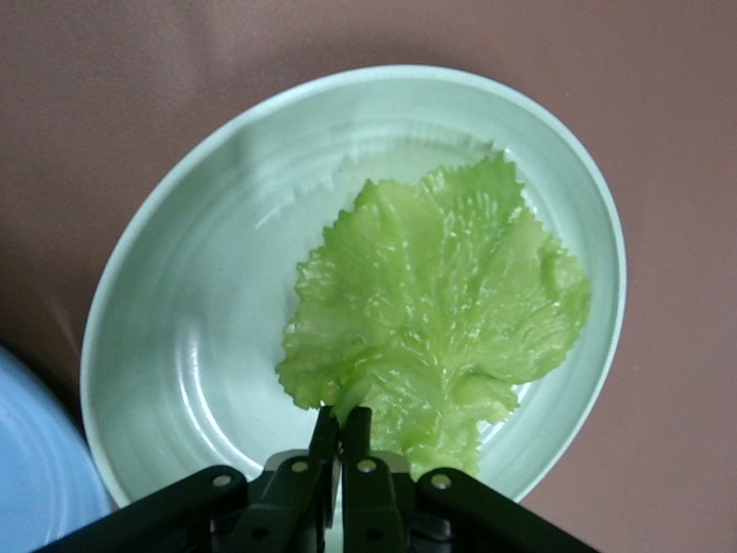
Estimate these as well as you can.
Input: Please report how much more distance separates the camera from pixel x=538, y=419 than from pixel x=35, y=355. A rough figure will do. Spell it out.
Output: Sixty-five millimetres.
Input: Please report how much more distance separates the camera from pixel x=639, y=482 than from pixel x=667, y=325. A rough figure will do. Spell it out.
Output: Forty-four millimetres.
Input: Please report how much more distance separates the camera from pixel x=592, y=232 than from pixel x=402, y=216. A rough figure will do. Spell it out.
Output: Twenty-five millimetres.
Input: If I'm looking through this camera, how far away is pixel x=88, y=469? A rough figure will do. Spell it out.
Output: One hundred thirty-six millimetres.
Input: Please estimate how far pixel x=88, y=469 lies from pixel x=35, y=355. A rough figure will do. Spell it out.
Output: Thirty-nine millimetres.
